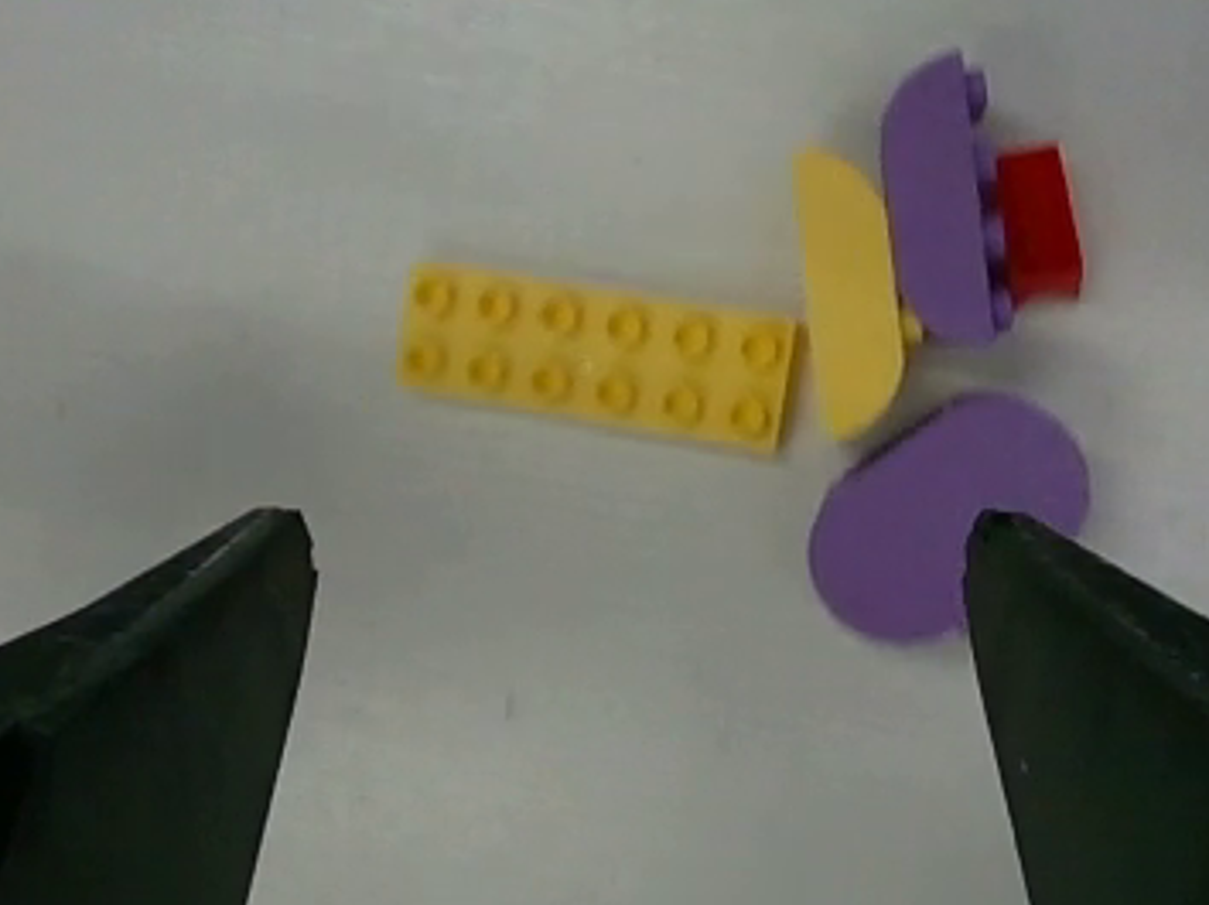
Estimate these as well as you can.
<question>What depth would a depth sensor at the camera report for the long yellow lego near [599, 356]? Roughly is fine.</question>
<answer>~32 cm</answer>
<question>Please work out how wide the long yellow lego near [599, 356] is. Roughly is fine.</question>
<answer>~3 cm</answer>
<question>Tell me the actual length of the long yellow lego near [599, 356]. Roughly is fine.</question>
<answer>~9 cm</answer>
